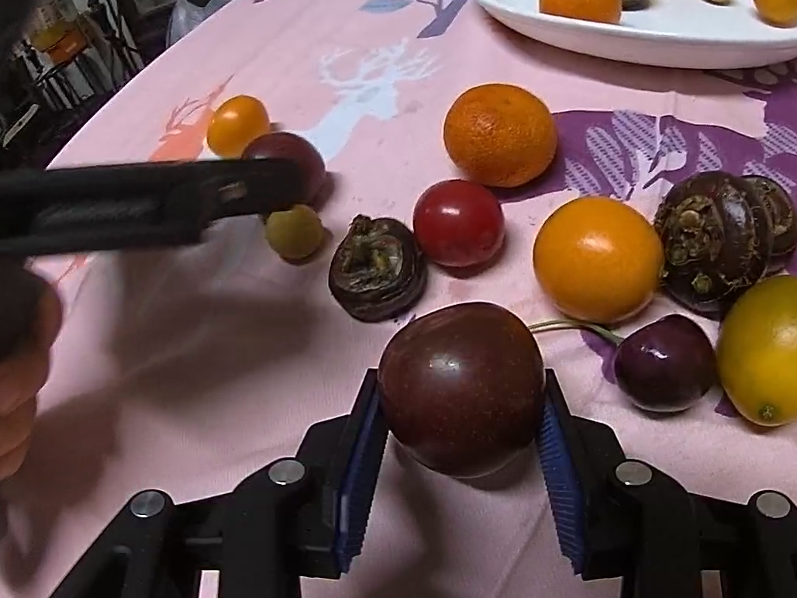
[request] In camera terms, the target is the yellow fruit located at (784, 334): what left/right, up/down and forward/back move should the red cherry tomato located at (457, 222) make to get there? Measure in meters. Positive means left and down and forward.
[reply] -0.080, 0.030, -0.058
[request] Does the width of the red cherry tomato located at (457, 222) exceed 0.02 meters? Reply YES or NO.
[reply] YES
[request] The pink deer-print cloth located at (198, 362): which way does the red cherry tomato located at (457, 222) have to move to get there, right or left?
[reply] left
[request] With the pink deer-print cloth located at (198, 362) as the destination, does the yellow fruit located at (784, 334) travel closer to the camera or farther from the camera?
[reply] farther
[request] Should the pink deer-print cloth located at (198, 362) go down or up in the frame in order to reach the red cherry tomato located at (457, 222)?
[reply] up
